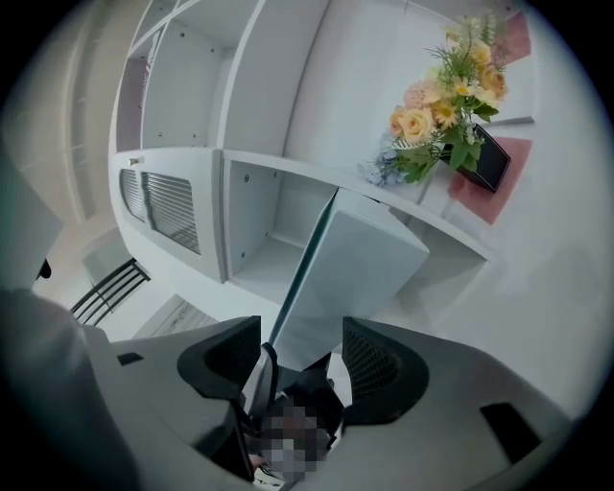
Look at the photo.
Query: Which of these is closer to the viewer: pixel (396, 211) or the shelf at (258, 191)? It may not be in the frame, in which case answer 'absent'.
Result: The shelf at (258, 191).
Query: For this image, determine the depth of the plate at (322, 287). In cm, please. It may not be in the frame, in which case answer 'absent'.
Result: absent
